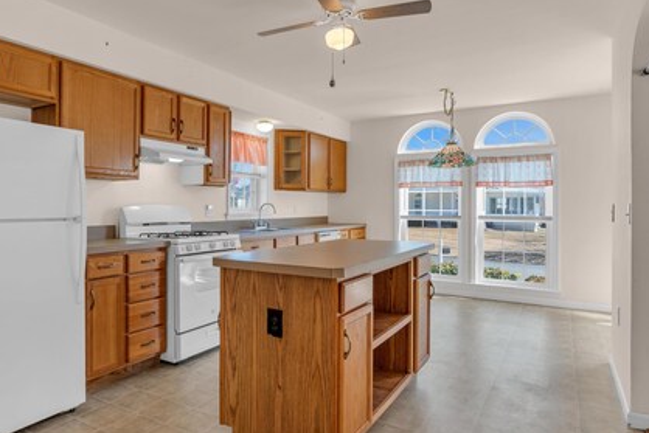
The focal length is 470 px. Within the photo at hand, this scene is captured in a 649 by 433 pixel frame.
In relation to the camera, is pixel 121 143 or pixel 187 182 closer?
pixel 121 143

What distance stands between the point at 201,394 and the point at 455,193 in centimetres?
471

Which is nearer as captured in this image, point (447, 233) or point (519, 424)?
point (519, 424)

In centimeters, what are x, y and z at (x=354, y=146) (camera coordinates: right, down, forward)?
(43, -108, 730)

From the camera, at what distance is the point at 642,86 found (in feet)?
9.23

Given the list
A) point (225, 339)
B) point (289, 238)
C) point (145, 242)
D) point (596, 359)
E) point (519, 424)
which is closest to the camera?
point (225, 339)

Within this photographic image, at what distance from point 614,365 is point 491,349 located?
33.7 inches

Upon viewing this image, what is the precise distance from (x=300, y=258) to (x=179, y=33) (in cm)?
223

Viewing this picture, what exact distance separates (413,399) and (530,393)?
2.60 feet

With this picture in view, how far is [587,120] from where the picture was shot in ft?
19.5

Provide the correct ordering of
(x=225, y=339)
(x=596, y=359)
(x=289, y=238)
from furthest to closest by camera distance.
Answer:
(x=289, y=238), (x=596, y=359), (x=225, y=339)

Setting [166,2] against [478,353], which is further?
[478,353]

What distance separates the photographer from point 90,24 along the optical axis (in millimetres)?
3130

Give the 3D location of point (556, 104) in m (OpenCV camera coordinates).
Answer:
(2.75, -1.35, 6.08)

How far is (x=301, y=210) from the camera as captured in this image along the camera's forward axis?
22.2 feet

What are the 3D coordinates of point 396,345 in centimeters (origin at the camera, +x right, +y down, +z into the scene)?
(45, 84, 314)

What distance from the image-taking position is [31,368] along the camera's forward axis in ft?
7.66

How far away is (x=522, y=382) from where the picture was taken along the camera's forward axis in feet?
11.4

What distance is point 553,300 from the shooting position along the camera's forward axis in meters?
6.12

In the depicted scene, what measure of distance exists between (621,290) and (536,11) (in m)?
1.91

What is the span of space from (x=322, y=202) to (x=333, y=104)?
173 cm

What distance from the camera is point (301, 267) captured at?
6.61 feet

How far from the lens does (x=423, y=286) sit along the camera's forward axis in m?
3.32
